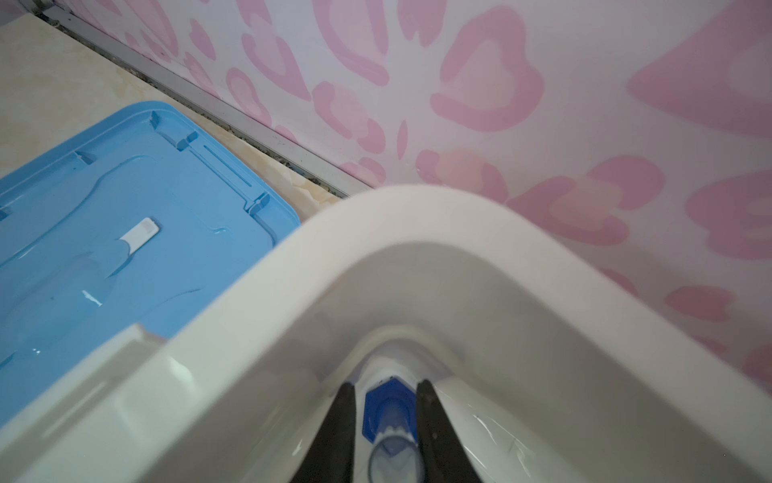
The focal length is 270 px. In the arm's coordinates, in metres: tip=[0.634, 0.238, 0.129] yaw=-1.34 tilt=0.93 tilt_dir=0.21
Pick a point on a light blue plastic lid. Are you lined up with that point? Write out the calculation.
Light blue plastic lid: pixel (143, 166)
Spot straight below the gripper: (377, 391)
Offset right in the picture ~ -0.225 m
Offset up in the picture ~ 0.182 m
Picture right, in the arm's axes = (cos(yaw), sin(yaw)) = (cos(-1.34), sin(-1.34)) = (0.229, -0.973)
Picture up, in the arm's axes = (-sin(yaw), cos(yaw)) = (0.973, 0.229)
Move = offset right * picture right + offset up * picture up = -0.225 * (0.229, -0.973) + 0.182 * (0.973, 0.229) = (0.126, 0.261) m
Goal = tip + move = (0.634, 0.238) + (0.126, 0.261) = (0.760, 0.499) m
Distance to move = sqrt(0.126**2 + 0.261**2) = 0.290 m
Lined up (within 0.02 m)? 0.290 >= 0.02, so no
